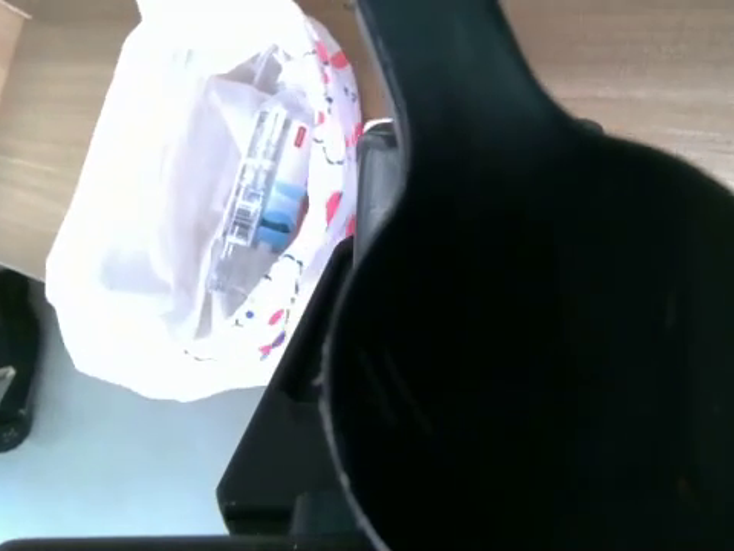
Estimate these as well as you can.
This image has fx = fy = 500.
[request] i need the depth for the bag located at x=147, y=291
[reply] Estimated at 45.4cm.
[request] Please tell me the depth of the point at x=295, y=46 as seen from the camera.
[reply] Close to 36.1cm.
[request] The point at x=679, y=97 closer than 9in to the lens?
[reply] no
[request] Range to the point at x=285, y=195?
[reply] Maybe 39.0cm.
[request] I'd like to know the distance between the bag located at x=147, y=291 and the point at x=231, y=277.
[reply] Roughly 10.8cm in a straight line.
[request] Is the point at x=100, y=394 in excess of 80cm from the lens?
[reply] yes
